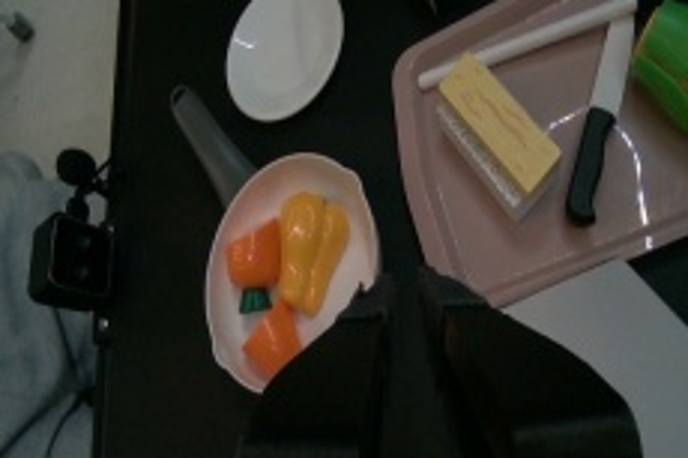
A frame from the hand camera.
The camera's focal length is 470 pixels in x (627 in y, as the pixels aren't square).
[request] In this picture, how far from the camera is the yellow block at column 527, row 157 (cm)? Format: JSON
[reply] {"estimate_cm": 27.2}
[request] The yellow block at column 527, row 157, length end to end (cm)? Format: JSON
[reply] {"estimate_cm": 8.1}
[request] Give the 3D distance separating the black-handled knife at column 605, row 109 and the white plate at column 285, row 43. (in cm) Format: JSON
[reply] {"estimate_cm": 25.3}
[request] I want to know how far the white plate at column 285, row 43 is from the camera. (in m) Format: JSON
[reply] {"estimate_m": 0.395}
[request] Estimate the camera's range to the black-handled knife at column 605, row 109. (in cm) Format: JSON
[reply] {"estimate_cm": 28.1}
